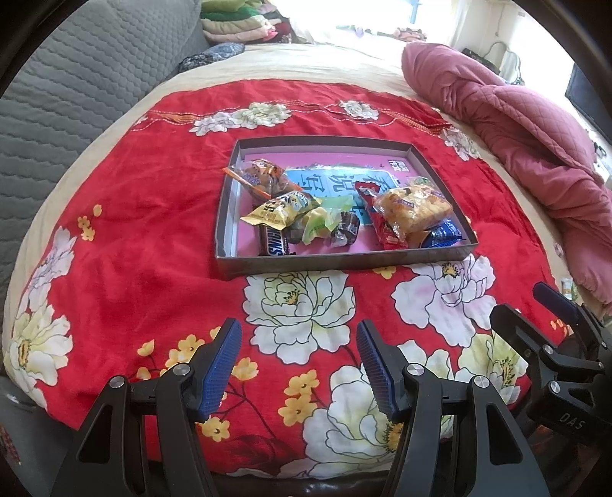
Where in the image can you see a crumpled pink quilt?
(516, 126)

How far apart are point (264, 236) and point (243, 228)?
0.134 ft

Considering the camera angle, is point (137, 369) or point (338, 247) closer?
point (137, 369)

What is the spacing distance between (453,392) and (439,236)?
0.715ft

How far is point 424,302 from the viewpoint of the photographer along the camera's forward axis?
22.0cm

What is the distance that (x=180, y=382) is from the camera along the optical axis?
0.07 meters

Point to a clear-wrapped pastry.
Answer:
(413, 208)

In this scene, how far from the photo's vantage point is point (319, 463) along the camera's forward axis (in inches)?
5.45

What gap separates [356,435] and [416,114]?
633 millimetres

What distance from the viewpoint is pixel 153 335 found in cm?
17.4

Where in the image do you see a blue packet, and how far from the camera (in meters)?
[442, 233], 0.238 meters

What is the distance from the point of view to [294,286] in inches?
8.84

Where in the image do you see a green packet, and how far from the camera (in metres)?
[319, 226], 0.233 metres

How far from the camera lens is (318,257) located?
0.697 ft

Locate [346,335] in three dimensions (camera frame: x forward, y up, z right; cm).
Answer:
(20.1, -6.6, 4.0)

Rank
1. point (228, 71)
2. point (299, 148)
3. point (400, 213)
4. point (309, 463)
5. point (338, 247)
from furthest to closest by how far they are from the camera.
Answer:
point (228, 71), point (299, 148), point (338, 247), point (400, 213), point (309, 463)

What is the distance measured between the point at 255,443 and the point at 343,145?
40.3cm

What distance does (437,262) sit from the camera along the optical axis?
247 millimetres

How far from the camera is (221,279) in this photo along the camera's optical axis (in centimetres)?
22.0

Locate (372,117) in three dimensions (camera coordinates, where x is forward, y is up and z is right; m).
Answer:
(0.442, 0.325, 0.159)

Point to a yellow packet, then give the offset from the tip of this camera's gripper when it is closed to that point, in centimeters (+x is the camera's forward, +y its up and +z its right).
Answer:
[277, 211], offset (7.2, 7.9, -2.0)

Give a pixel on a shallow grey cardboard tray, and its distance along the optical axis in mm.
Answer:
[344,261], 221 mm

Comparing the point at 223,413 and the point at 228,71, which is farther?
the point at 228,71
